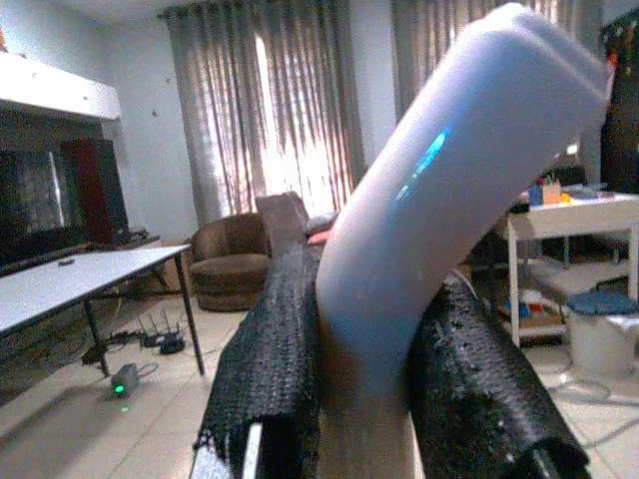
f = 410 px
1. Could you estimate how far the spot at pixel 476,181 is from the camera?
2.5 inches
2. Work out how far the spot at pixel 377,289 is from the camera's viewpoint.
2.6 inches
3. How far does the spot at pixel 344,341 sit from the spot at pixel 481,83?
1.9 inches
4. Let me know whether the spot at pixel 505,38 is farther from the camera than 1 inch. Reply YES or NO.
YES
